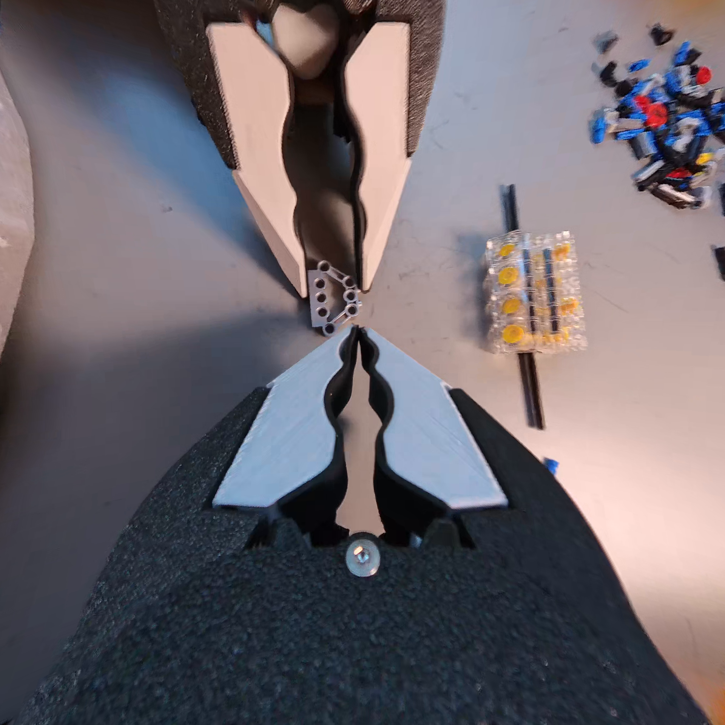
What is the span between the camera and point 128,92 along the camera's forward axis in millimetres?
179

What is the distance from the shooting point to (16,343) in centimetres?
15.3

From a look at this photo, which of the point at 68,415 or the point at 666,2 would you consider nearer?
the point at 68,415

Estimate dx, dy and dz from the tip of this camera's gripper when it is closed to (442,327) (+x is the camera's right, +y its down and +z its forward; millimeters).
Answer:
(47, -6, 26)

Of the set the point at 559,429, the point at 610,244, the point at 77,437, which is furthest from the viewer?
the point at 610,244

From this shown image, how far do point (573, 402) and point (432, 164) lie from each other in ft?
0.559

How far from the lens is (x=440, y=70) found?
204 millimetres

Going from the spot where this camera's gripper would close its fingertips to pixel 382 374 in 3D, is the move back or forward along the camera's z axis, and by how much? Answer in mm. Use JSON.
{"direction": "back", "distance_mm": 49}

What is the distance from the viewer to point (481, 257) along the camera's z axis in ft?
0.615

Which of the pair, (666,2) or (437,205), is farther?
(666,2)

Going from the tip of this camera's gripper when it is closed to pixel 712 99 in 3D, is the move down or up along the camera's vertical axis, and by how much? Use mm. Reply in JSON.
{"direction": "up", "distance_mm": 170}

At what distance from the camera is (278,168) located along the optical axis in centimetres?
12.6

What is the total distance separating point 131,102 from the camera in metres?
0.178

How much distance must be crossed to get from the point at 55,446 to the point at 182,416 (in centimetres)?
5.9

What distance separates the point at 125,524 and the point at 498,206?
27.2cm

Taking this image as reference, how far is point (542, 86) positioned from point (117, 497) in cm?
35.9

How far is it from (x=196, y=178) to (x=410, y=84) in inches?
5.03

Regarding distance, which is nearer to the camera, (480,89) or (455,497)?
(455,497)

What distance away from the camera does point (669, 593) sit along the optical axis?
16.8 centimetres

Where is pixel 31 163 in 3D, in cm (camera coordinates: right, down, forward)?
(-18.2, -10.9, 16.7)

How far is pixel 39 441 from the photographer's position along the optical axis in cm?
14.8

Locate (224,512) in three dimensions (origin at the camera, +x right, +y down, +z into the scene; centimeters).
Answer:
(-2.9, 3.1, 6.3)

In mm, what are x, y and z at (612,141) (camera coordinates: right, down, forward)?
(172, -152, 210)

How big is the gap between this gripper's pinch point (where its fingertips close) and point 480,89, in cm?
19.4

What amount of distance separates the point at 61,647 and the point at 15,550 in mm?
48

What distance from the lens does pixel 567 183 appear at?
0.201 meters

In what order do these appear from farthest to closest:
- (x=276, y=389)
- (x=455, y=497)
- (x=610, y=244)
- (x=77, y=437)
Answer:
(x=610, y=244), (x=77, y=437), (x=276, y=389), (x=455, y=497)
